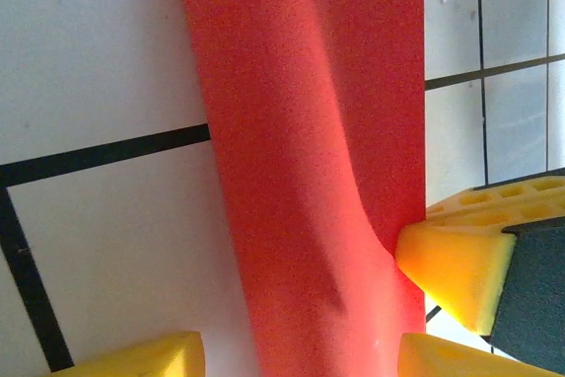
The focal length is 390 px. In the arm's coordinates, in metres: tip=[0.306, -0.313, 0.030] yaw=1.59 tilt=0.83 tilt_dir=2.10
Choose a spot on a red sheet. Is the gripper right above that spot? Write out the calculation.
Red sheet: at (310, 55)
Spot straight below the gripper: (250, 327)
Error right in the picture ≈ 0.012 m
Error up in the picture ≈ 0.073 m
Picture right, in the arm's axes = (cos(yaw), sin(yaw)) = (cos(1.59), sin(1.59)) = (-0.019, 1.000)
Picture up, in the arm's axes = (-sin(yaw), cos(yaw)) = (-1.000, -0.019)
Move = error right * picture right + error up * picture up = 0.012 * (-0.019, 1.000) + 0.073 * (-1.000, -0.019) = (-0.073, 0.011) m
Goal = tip + move = (0.306, -0.313) + (-0.073, 0.011) = (0.233, -0.302) m
Length of the move = sqrt((-0.073)^2 + 0.011^2) = 0.074 m
Lined up (within 0.02 m)? 0.074 >= 0.02, so no
